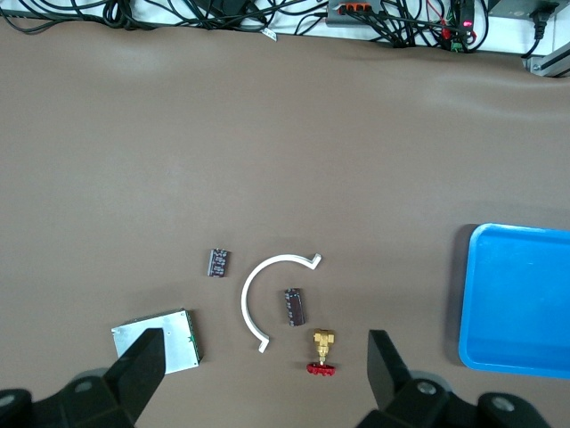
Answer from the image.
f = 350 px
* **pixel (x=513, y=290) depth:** 640 mm.
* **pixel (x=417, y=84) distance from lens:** 645 mm.
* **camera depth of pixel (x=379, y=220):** 638 mm.
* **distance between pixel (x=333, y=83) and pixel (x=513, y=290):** 511 mm.
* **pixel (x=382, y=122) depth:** 641 mm.
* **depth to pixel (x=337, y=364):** 632 mm.
